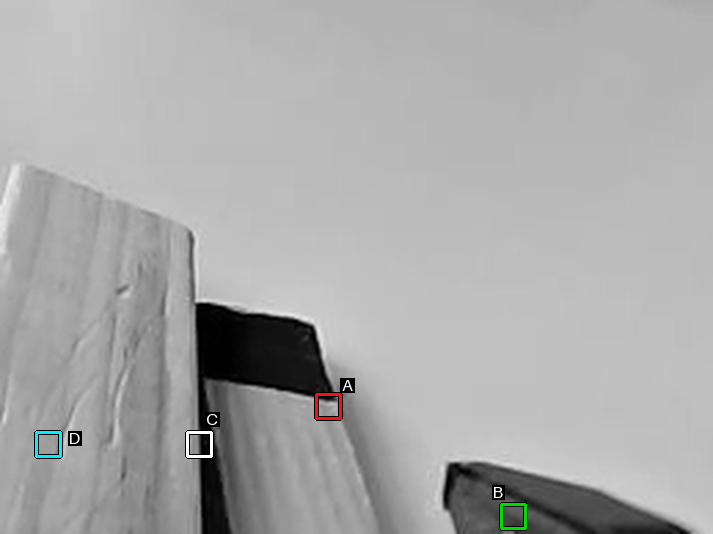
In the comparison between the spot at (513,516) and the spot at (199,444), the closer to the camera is the spot at (513,516).
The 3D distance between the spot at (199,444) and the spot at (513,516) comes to 2.2 inches.
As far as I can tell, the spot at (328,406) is 5.5 inches from the camera.
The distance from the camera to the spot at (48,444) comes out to 4.0 inches.
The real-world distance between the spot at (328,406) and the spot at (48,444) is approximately 2.0 inches.
